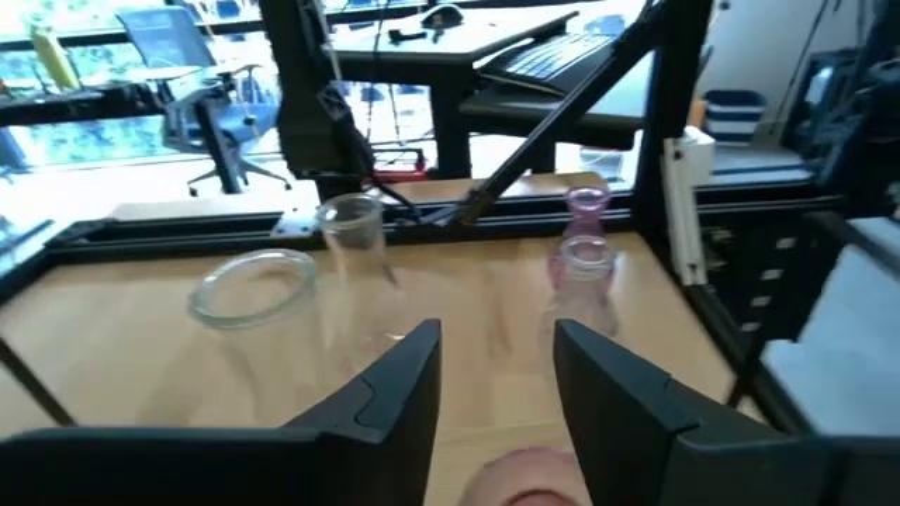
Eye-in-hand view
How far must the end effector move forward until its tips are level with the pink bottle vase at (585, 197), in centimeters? 29.0
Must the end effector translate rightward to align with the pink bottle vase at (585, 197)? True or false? true
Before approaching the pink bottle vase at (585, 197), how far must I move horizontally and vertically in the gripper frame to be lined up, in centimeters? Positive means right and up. 10.2, -3.0
